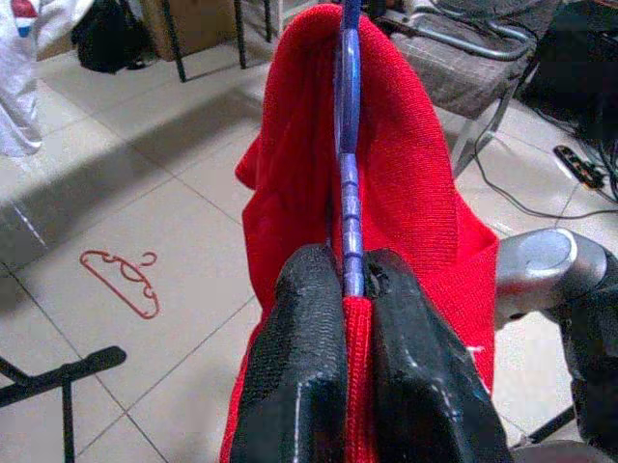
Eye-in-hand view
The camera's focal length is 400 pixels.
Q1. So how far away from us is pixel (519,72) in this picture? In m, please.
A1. The camera is 1.129 m from pixel (519,72).

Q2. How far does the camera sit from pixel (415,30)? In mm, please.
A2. About 1076 mm.

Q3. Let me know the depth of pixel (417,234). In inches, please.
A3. Estimated at 4.6 in.

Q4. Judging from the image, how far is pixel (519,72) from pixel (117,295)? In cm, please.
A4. Just about 126.3 cm.

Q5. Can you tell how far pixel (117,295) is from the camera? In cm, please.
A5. The camera is 98.3 cm from pixel (117,295).

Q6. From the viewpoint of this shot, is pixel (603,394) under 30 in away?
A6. Yes.

